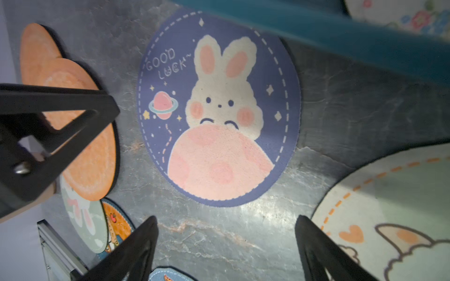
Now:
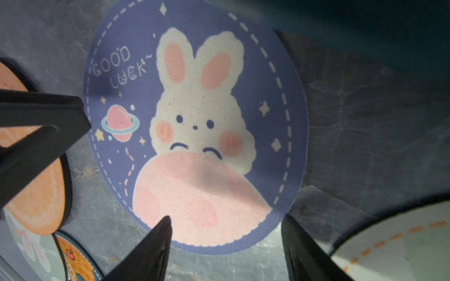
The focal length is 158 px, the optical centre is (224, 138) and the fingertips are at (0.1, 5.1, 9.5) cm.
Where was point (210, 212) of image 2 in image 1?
[228, 171]
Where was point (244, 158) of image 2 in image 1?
[255, 127]
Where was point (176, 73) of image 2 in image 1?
[208, 67]
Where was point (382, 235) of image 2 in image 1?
[358, 181]
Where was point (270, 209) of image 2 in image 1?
[273, 165]
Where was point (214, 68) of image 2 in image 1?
[235, 62]
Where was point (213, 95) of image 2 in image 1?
[234, 81]
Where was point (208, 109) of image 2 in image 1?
[230, 92]
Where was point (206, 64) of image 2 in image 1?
[229, 59]
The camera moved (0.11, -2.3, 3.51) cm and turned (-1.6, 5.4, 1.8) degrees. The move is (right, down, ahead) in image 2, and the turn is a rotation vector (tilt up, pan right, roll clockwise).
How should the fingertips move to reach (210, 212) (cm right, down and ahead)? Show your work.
In image 1: (228, 171)
Lens distortion: small
With the camera's turn undone = (228, 171) rotated by (1.6, -5.4, -1.8) degrees = (214, 167)
Parallax in y = 167 - 212 = -45 px
Pixels from centre = 167 - 138 = 29 px
Depth = (focal length × move down - pixels from centre × move ahead) / parallax = (158 × (-2.3) - 29 × 3.51) / (-45) = (-363.4 - 101.79) / (-45) = -465.19 / (-45) = 10.3 cm
Right of the camera ≈ -0.9 cm
Down from the camera ≈ 4.6 cm
From the fingertips = (right, down, depth) - fingertips = (-0.9, 4.6, 10.3) - (0.1, 5.1, 9.5) = (-1.0, -0.5, 0.8) cm
Between the fingers? maybe
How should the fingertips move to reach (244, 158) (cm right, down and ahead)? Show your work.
In image 1: (255, 127)
Lens distortion: small, but non-square pixels can throw off triangulation
Depth ≈ 9.3 cm
Right of the camera = (x - centre x) × depth / focal length = (244 - 224) × 9.3 / 158 = 1.2 cm
Down from the camera = (y - centre y) × depth / focal length = (158 - 138) × 9.3 / 158 = 1.2 cm
From the fingertips = (right, down, depth) - fingertips = (1.2, 1.2, 9.3) - (0.1, 5.1, 9.5) = (1.1, -3.9, -0.2) cm
Between the fingers? no
